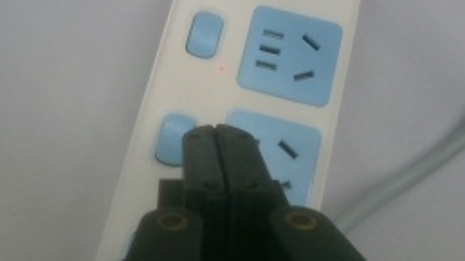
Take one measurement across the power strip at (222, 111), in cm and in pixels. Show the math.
Real span ≈ 7.0 cm
Edges: (147, 90), (332, 143)
Span in pixels = sqrt((332 - 147)^2 + (143 - 90)^2) = 192 px
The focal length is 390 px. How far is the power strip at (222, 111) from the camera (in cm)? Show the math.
Depth = focal length * real span / span in pixels = 390 * 7.0 / 192 = 14.2 cm
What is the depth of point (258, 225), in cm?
8.1
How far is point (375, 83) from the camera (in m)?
0.175
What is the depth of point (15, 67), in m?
0.178
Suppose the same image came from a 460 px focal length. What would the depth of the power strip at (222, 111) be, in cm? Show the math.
Depth = focal length * real span / span in pixels = 460 * 7.0 / 192 = 16.8 cm
